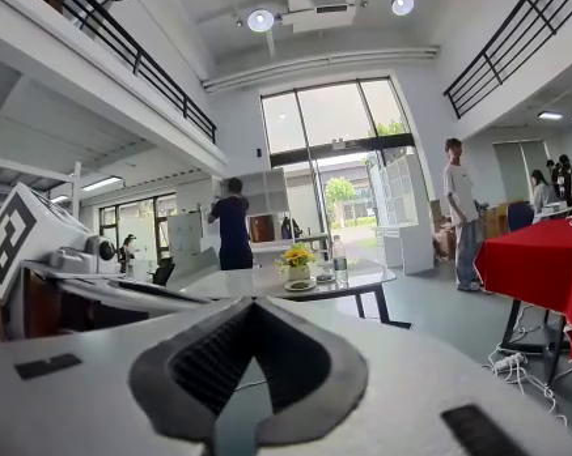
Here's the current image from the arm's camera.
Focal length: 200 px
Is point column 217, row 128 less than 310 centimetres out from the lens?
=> no
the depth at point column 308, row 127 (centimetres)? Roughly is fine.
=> I'd say 432 centimetres.
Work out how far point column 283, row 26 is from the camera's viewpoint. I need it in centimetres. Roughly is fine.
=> It's about 310 centimetres away.
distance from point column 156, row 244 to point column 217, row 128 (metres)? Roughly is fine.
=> Approximately 3.41 metres.
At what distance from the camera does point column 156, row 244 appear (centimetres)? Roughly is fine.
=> Roughly 446 centimetres from the viewpoint.
